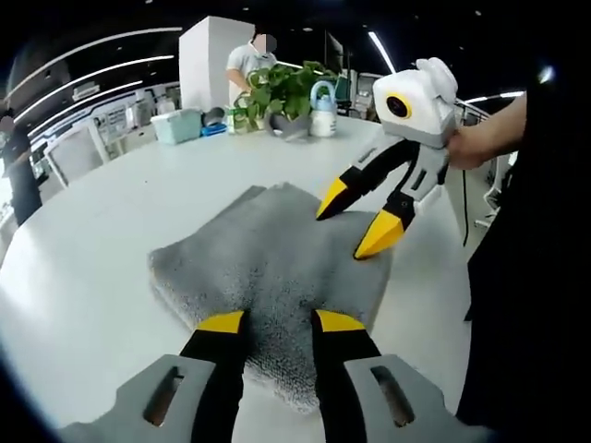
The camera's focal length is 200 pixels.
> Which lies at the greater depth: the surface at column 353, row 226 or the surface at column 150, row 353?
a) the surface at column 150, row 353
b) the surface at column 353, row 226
b) the surface at column 353, row 226
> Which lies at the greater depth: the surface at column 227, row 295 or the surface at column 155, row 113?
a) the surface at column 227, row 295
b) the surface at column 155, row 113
b) the surface at column 155, row 113
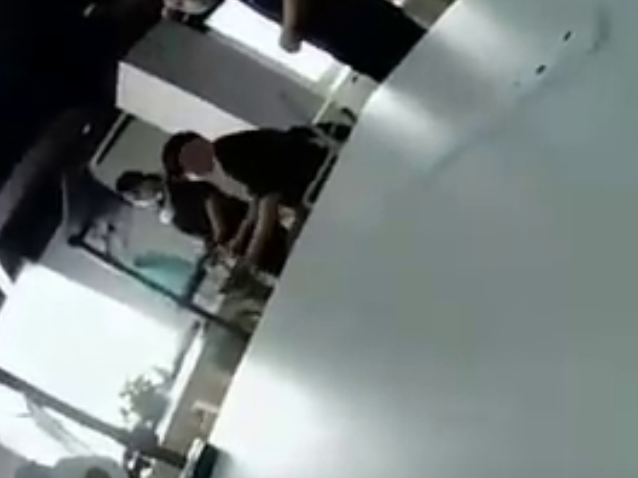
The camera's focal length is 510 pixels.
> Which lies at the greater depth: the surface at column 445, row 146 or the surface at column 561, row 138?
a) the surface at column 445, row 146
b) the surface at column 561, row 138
a) the surface at column 445, row 146
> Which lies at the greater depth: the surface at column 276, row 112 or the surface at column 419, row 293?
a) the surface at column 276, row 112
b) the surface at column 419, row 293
a) the surface at column 276, row 112
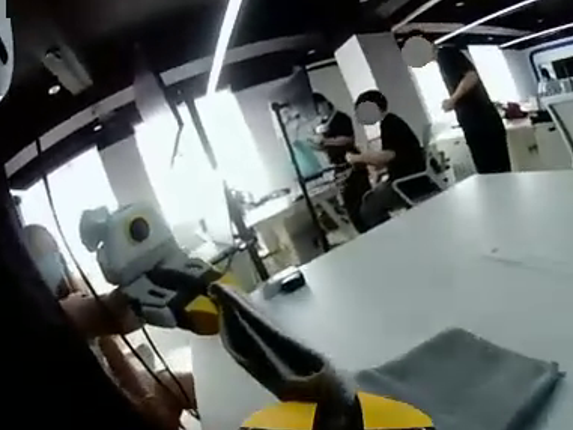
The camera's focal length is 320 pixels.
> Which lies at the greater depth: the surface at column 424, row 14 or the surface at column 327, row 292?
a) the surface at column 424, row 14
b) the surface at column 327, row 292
a) the surface at column 424, row 14
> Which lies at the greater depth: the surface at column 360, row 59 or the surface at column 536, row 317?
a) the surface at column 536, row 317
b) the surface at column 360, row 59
b) the surface at column 360, row 59
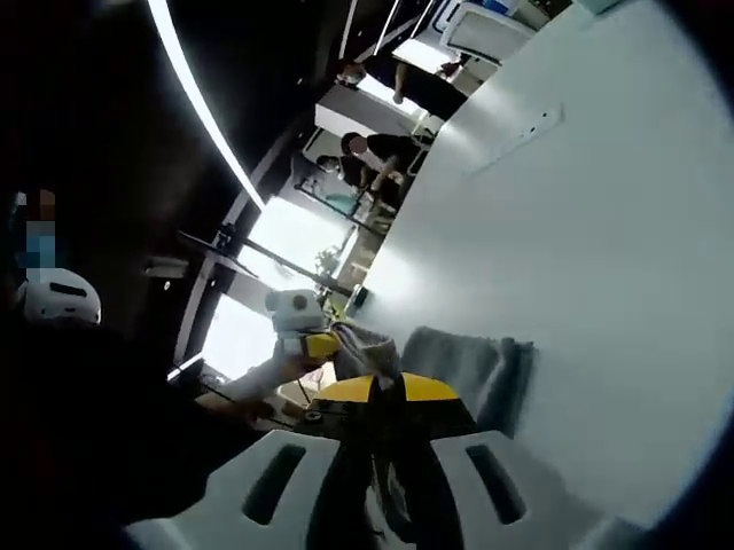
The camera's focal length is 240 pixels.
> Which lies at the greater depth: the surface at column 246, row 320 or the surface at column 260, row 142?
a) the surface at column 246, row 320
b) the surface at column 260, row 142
a) the surface at column 246, row 320
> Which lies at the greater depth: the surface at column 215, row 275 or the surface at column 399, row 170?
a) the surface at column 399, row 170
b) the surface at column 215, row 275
b) the surface at column 215, row 275
